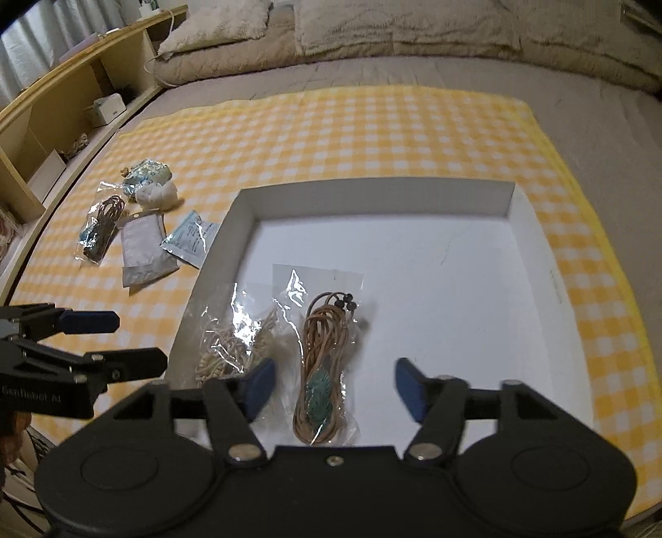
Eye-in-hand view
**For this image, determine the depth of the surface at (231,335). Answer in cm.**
23.9 centimetres

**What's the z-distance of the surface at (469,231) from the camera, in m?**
0.317 metres

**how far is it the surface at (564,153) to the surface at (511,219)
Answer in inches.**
10.5 inches

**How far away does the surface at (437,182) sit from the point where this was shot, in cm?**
30.6 centimetres

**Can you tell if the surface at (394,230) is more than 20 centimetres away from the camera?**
Yep

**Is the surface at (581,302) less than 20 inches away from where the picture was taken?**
Yep

